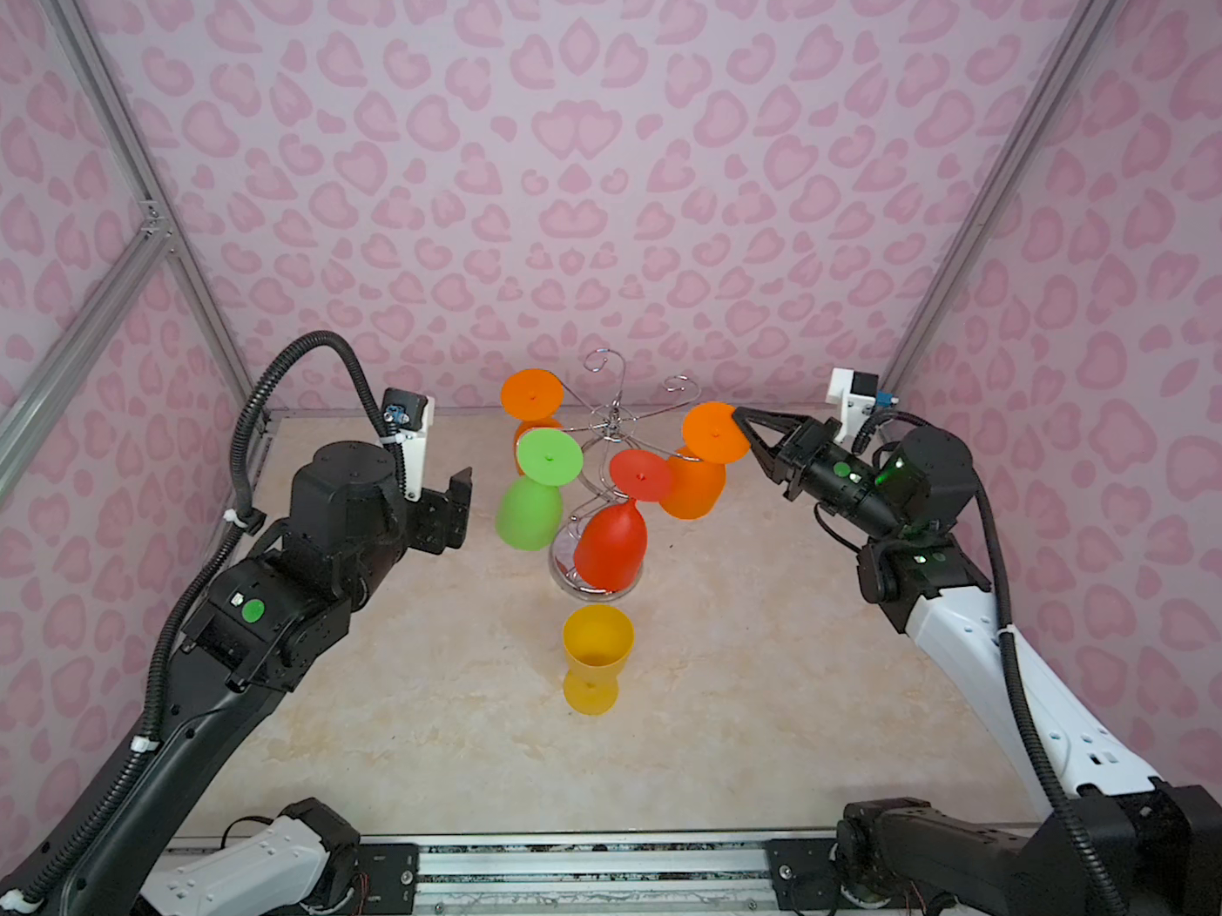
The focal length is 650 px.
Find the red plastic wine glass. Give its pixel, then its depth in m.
(609, 550), 0.771 m
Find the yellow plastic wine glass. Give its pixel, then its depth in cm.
(597, 646), 85.0 cm
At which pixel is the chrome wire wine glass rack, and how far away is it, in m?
(611, 431), 0.774 m
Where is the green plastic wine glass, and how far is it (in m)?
(528, 507), 0.794 m
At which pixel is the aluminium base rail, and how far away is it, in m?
(394, 892), 0.738 m
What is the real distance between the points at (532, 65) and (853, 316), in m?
0.665
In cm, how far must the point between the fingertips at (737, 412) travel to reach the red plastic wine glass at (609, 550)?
21.6
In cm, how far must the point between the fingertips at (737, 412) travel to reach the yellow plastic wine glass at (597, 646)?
35.2
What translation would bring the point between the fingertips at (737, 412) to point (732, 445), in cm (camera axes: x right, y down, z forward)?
-0.9, 3.7, -1.5
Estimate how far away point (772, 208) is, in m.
0.974
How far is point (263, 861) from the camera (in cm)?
57.0
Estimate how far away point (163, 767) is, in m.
0.394
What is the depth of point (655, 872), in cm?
76.4
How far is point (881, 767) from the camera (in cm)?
83.4
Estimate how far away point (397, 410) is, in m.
0.524
